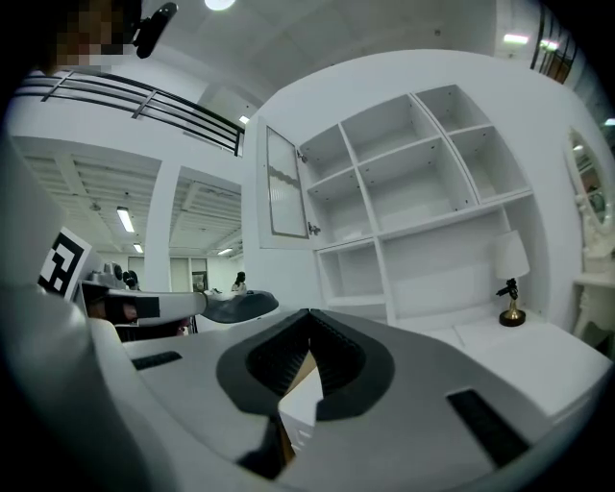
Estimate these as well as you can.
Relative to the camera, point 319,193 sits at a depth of 80.5 cm.
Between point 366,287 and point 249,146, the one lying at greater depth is point 249,146.
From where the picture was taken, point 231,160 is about 174.0 cm away.
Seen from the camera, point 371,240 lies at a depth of 54.3 cm.
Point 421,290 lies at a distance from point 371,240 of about 40.7 cm.
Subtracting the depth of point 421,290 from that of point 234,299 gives 14.8 cm.
